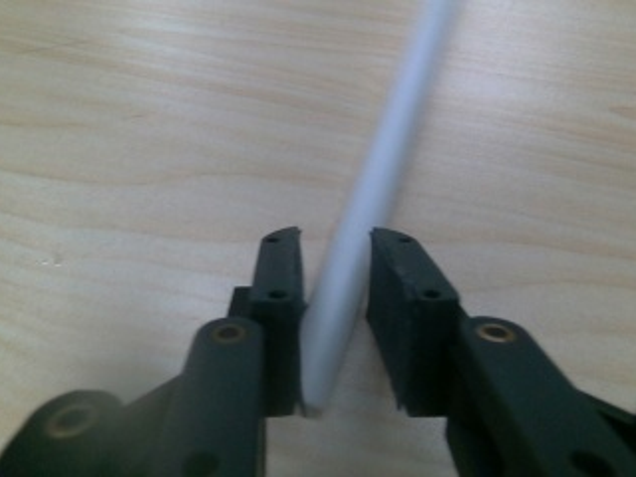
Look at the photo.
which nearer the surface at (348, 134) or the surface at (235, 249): The surface at (235, 249).
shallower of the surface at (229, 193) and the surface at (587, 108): The surface at (229, 193).
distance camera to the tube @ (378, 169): 13.2 cm.
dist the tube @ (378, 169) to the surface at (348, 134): 1.8 cm.
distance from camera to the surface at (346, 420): 10.2 cm.
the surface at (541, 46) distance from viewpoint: 16.4 cm.
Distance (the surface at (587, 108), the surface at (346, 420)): 13.1 cm.
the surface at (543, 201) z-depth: 13.2 cm.
